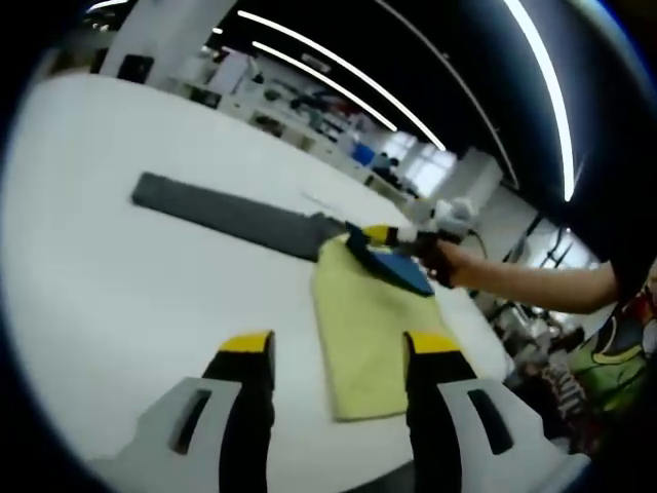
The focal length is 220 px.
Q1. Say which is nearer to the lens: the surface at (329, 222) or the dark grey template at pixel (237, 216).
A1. The dark grey template at pixel (237, 216)

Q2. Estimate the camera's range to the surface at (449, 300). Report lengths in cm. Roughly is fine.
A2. 58 cm

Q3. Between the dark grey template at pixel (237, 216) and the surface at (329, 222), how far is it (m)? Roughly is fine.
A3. 0.22 m

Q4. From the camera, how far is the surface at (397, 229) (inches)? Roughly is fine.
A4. 15 in

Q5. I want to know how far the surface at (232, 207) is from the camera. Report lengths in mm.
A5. 316 mm

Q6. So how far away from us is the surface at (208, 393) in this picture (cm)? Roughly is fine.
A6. 5 cm

